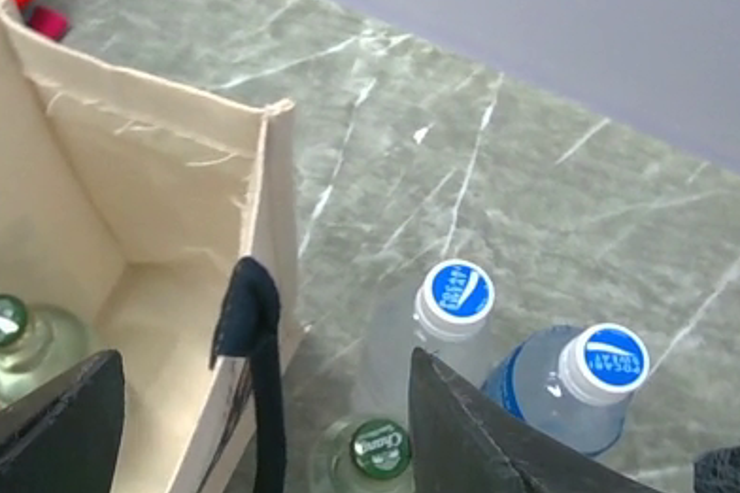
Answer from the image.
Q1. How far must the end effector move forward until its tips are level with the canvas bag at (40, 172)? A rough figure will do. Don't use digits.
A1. Two hundred six millimetres.

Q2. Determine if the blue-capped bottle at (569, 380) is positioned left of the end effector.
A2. No.

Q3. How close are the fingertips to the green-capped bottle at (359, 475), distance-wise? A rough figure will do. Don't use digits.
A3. One hundred ninety-four millimetres.

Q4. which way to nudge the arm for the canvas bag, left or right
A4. Left.

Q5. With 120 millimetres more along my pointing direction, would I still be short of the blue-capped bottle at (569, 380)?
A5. No.

